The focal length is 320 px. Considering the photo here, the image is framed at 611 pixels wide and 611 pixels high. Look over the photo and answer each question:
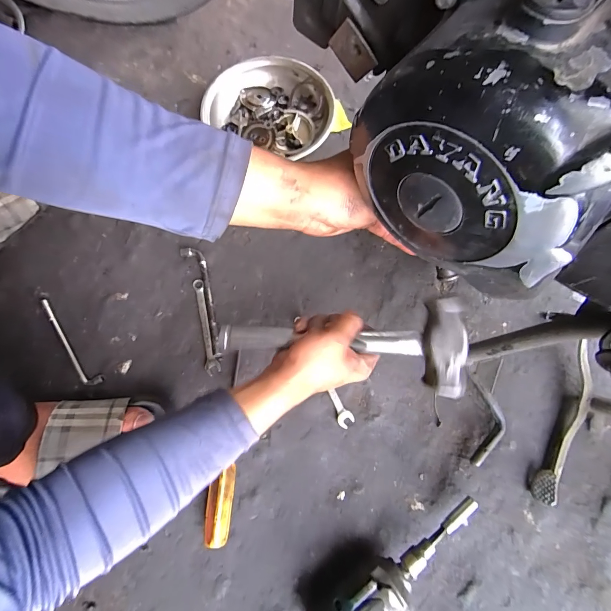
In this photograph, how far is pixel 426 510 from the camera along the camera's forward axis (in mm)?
397

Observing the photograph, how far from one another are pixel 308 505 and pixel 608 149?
42.8 cm

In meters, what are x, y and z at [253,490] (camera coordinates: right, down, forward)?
(-0.064, 0.231, 0.399)

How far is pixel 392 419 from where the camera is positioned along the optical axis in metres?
0.431

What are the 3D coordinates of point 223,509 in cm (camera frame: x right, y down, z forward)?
(-9.5, 23.7, 37.0)

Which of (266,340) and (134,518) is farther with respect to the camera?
(266,340)

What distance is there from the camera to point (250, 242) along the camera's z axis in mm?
489

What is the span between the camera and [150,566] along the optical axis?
0.377 metres

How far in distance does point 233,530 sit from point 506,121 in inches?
18.39

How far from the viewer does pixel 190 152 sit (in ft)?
0.707

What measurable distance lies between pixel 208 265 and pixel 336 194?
29.2cm

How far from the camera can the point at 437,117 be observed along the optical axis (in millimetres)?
133

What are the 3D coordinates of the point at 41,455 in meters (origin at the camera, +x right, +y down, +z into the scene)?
(-0.281, 0.159, 0.340)

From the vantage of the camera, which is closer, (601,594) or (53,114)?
(53,114)

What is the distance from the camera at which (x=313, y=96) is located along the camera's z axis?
551 mm

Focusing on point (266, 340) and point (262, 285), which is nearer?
point (266, 340)

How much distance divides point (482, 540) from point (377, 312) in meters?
0.308

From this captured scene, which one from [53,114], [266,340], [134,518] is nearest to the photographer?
[53,114]

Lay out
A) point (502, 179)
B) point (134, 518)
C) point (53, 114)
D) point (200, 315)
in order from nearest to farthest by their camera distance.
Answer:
point (502, 179) → point (53, 114) → point (134, 518) → point (200, 315)

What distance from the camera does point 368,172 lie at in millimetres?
189

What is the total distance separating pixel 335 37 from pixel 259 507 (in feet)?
1.528

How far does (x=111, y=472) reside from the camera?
25.6 cm

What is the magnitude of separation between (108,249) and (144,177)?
33.9 cm
